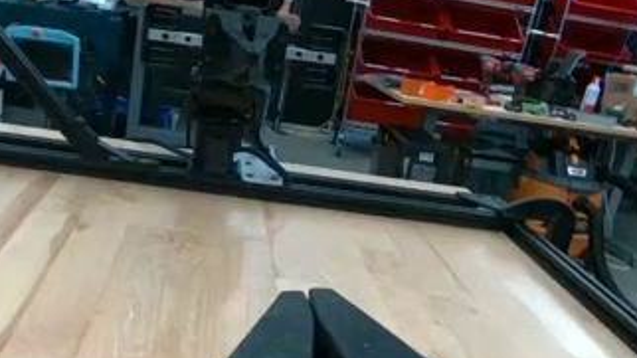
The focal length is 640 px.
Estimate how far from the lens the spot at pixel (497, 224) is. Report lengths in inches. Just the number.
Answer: 31.2
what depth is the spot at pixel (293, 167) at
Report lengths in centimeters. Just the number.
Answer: 83.7
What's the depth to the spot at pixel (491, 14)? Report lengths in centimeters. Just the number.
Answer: 381.6
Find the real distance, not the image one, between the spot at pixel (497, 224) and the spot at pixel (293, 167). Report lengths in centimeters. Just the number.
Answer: 25.8
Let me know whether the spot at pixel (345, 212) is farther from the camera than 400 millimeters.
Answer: Yes
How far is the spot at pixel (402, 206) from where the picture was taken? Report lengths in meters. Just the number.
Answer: 0.774
